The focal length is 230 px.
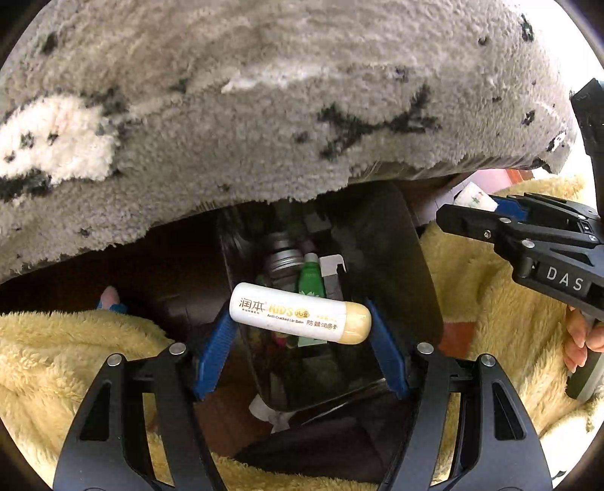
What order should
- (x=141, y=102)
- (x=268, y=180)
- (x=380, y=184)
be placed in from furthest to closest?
(x=380, y=184)
(x=268, y=180)
(x=141, y=102)

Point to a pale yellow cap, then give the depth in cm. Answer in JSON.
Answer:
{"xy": [357, 323], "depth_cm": 9.7}

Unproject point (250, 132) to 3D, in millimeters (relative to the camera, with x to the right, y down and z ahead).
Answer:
(-25, -53, 101)

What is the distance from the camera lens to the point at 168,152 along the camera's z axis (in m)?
0.091

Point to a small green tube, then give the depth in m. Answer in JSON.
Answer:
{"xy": [312, 278], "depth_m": 0.374}

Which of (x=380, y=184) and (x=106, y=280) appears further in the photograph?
(x=106, y=280)

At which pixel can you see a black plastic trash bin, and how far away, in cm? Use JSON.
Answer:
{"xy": [412, 272], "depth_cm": 23.5}

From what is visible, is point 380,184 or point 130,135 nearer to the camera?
point 130,135

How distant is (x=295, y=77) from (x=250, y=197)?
9.3cm

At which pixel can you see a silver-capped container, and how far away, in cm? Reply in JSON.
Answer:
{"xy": [281, 257], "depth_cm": 37.4}

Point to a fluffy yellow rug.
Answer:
(57, 363)

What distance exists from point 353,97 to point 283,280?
31.8 cm

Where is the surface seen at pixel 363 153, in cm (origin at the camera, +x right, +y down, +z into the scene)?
(4.2, -6.3, 15.1)

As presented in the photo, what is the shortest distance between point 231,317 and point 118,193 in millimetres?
90

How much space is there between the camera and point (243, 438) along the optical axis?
0.318 meters

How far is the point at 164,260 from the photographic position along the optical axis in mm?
372

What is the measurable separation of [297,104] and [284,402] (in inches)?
8.56

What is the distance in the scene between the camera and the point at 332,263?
1.266ft

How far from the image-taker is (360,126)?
0.399 feet

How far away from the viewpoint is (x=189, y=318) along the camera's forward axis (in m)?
0.365

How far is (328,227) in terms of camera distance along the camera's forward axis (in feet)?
1.315

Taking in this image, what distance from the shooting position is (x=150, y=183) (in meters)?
0.102
